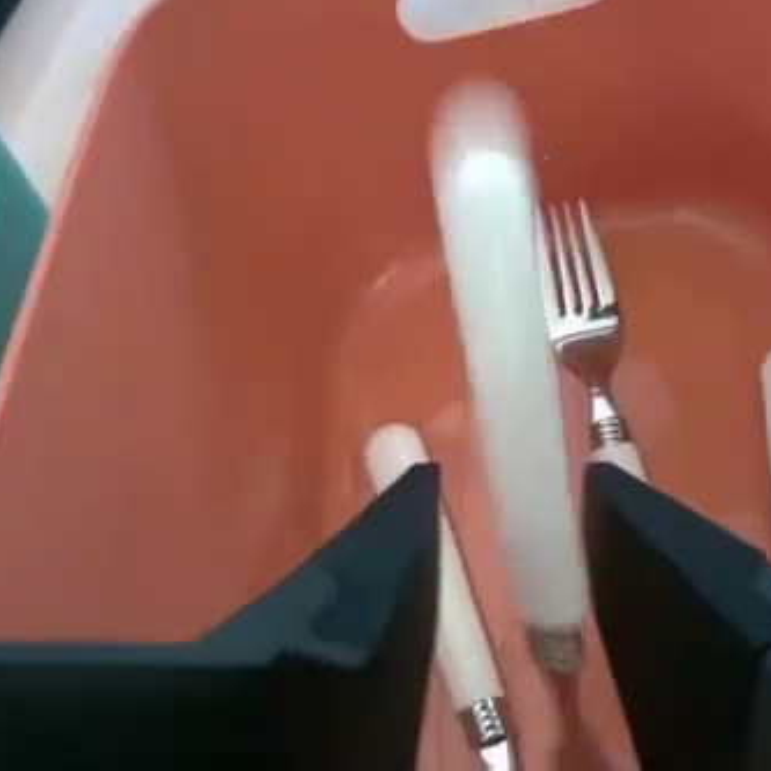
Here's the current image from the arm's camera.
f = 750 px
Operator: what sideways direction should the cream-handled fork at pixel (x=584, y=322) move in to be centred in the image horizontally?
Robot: left
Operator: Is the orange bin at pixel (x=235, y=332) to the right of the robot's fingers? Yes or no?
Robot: no
